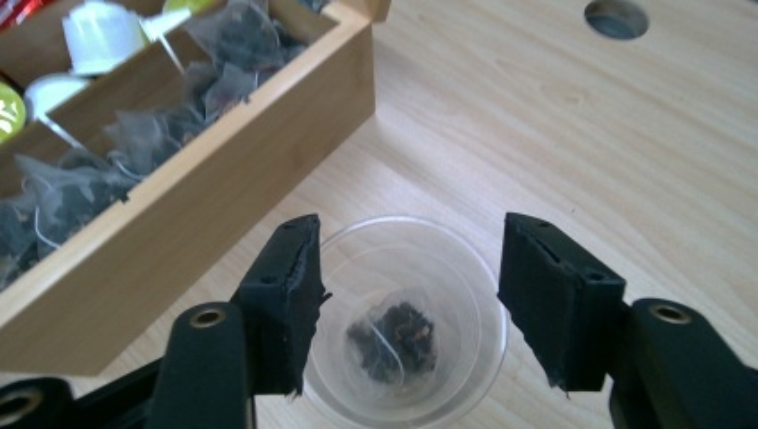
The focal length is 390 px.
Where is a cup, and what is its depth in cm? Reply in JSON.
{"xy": [101, 25], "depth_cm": 21.3}
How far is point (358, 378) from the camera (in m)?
0.20
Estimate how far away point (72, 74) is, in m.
0.22
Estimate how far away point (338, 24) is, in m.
0.21
